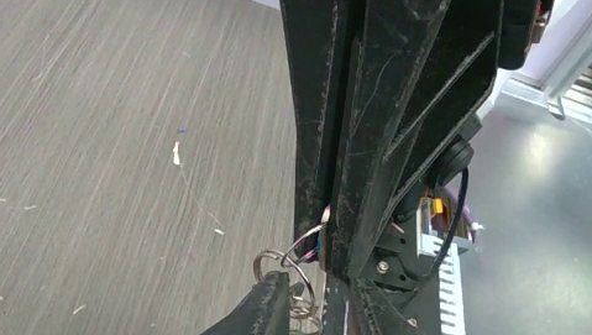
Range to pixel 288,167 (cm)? 52.1 cm
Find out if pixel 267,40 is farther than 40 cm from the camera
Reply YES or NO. YES
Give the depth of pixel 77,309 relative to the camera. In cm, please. 37.3 cm
